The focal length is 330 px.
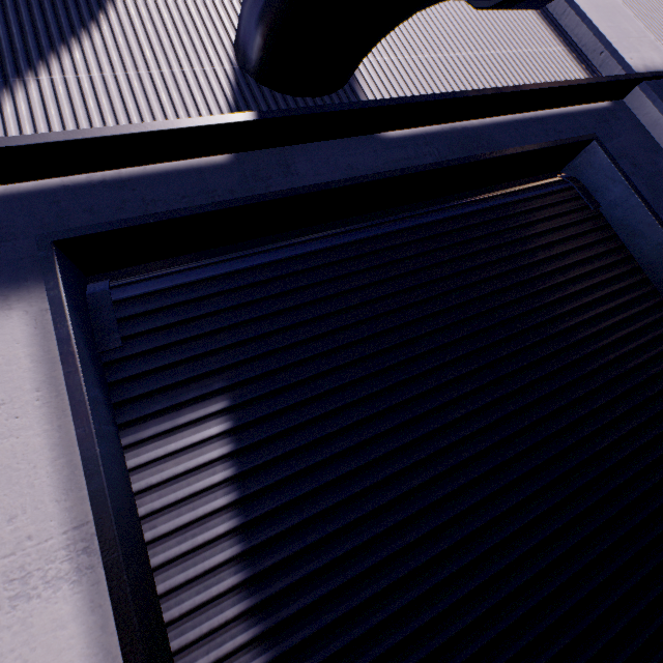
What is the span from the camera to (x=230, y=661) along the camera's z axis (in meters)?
1.75

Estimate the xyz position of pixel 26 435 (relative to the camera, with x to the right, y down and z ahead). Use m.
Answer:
(-1.53, 0.52, 1.66)

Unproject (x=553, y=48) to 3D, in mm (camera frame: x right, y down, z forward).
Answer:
(2726, -3476, 4066)

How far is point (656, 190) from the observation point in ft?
11.5

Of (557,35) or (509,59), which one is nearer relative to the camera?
(509,59)

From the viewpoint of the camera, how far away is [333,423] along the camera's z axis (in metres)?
2.28

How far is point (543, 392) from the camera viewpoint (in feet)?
8.88

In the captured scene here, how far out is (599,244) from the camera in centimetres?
345

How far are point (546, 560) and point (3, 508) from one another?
3.17m

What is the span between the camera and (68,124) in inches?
90.9

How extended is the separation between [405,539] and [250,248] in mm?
2383

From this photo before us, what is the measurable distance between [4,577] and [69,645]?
417mm

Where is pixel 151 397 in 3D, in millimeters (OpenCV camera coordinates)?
(-1138, 417, 2100)

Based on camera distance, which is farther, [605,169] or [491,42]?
[491,42]

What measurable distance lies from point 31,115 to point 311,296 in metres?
2.27

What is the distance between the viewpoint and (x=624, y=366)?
297 centimetres

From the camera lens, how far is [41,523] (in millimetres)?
1558

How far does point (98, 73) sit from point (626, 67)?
5.51 meters

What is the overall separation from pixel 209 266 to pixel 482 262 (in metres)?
2.37

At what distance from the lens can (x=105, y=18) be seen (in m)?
2.72

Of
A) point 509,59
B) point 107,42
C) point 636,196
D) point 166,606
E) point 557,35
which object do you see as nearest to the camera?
point 166,606

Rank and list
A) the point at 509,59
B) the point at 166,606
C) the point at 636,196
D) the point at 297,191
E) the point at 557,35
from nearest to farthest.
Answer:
the point at 166,606 → the point at 297,191 → the point at 636,196 → the point at 509,59 → the point at 557,35
